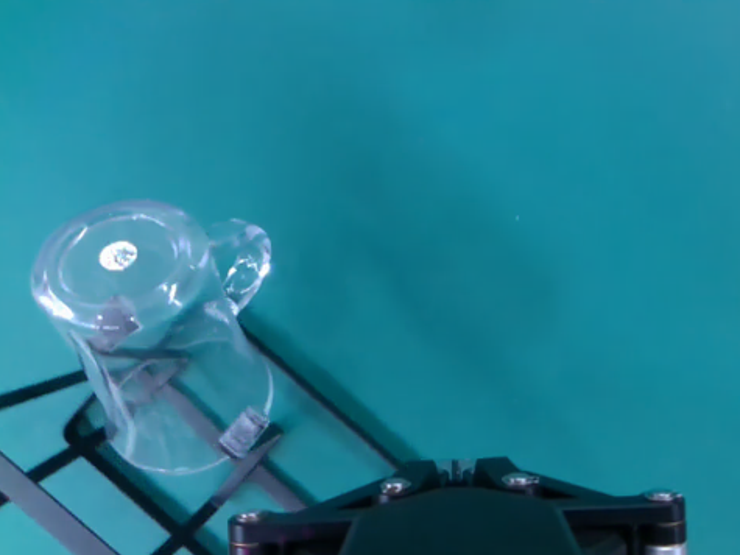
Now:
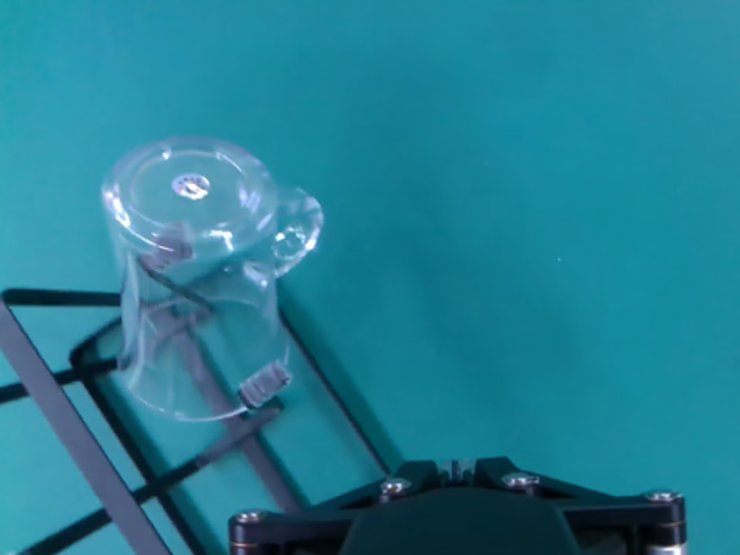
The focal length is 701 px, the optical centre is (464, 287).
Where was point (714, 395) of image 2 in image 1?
[671, 351]
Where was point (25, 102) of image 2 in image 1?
out of view
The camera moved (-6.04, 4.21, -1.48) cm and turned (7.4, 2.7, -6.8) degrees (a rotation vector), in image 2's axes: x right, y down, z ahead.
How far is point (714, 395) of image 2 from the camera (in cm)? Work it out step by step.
In image 1: (671, 351)
Lens distortion: small
Without the rotation = (671, 351) rotated by (-7.4, -2.7, 6.8) degrees = (625, 465)
Disparity in x = 625 − 714 = -89 px
Pixels from centre = 625 − 464 = 161 px
Depth = (focal length × move right − pixels from centre × move ahead) ÷ disparity = (701 × (-6.04) − 161 × (-1.48)) ÷ (-89) = (-4234.04 − (-238.28)) ÷ (-89) = -3995.76 ÷ (-89) = 44.9 cm
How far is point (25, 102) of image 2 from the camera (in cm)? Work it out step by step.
In image 1: out of view, so can't triangulate
Depth ≈ 45.2 cm
